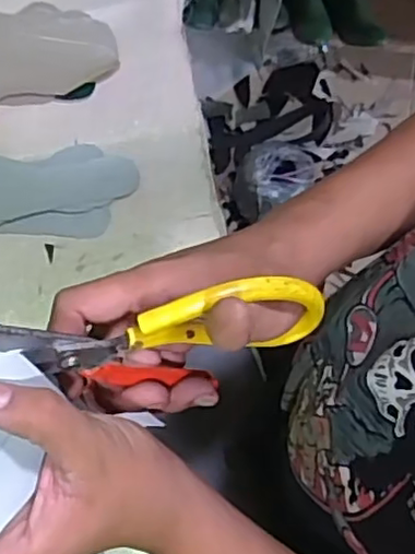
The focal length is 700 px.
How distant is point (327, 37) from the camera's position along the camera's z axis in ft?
4.78

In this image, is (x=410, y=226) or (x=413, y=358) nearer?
(x=413, y=358)

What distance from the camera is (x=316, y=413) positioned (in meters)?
0.43

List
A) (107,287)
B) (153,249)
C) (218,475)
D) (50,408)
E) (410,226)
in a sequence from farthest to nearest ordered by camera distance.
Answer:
1. (153,249)
2. (218,475)
3. (410,226)
4. (107,287)
5. (50,408)

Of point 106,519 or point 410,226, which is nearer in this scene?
point 106,519

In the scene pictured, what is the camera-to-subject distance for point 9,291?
0.81m

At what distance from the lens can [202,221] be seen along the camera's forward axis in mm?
838

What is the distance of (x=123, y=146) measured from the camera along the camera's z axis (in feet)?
2.86

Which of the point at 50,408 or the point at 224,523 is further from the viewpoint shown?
the point at 224,523

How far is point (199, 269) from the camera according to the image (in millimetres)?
348

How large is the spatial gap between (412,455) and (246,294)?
11.7cm

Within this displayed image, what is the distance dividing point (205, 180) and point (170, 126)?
86 millimetres

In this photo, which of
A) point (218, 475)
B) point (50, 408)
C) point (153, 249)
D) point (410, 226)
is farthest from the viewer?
point (153, 249)

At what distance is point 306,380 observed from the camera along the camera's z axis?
0.46 meters

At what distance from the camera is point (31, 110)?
34.44 inches

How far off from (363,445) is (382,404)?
0.088 ft

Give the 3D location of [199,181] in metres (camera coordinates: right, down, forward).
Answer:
(-0.010, -0.113, 0.855)

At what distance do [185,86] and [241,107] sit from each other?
31.61 inches

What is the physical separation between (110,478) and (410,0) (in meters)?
1.49

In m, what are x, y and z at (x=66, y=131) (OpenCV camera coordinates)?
(-0.172, -0.176, 0.869)

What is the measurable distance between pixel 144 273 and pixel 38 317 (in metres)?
0.49

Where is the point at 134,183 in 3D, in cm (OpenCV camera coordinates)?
(-8.8, -11.2, 85.5)

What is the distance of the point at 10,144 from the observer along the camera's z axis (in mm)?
866
